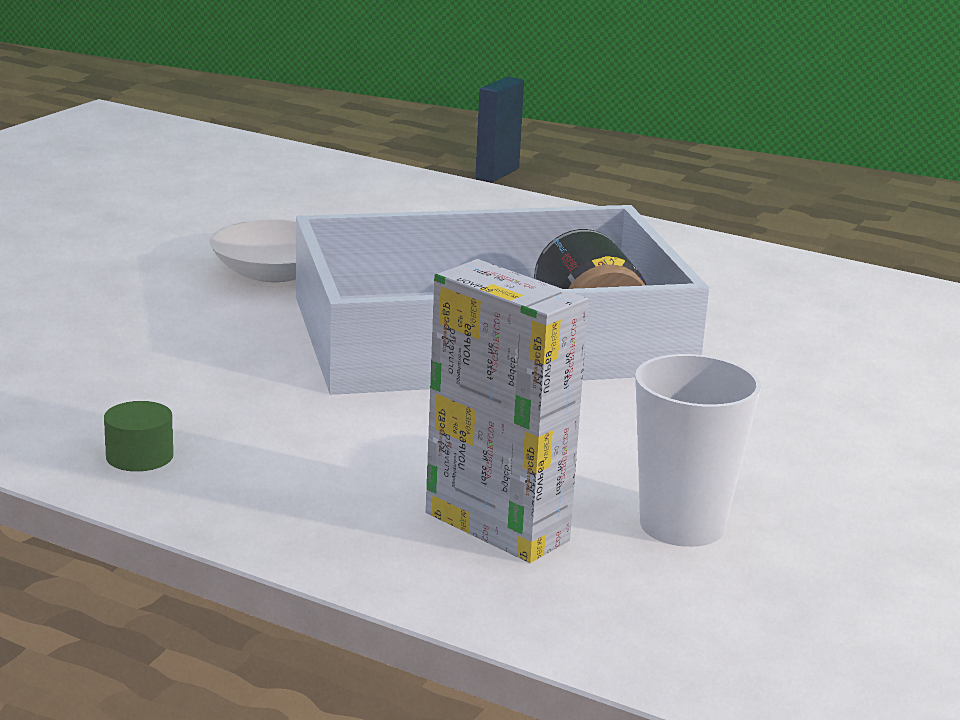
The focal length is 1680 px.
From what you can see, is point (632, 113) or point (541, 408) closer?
point (541, 408)

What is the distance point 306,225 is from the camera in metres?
1.411

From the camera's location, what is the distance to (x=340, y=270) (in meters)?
1.452

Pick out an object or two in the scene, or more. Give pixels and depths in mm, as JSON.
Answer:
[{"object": "cap", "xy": [138, 436], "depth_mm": 1148}, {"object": "bowl", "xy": [258, 248], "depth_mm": 1544}]

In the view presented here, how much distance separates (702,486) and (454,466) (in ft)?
0.526

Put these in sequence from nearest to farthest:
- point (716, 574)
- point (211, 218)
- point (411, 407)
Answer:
point (716, 574)
point (411, 407)
point (211, 218)

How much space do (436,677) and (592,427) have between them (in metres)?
0.314

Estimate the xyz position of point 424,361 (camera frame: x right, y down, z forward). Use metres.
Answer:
(-0.043, 0.001, 1.293)

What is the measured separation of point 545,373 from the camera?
101.8 cm

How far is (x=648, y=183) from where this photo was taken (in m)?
4.066

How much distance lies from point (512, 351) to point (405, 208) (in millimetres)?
688

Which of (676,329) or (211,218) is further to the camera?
(211,218)

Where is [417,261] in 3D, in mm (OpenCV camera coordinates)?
(-54, -86, 1465)

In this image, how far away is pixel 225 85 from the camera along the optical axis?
4.707 metres

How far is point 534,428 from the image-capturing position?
103.4 cm

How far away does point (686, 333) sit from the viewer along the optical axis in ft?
4.382

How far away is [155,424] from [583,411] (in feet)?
1.071

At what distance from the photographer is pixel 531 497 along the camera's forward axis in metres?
1.052
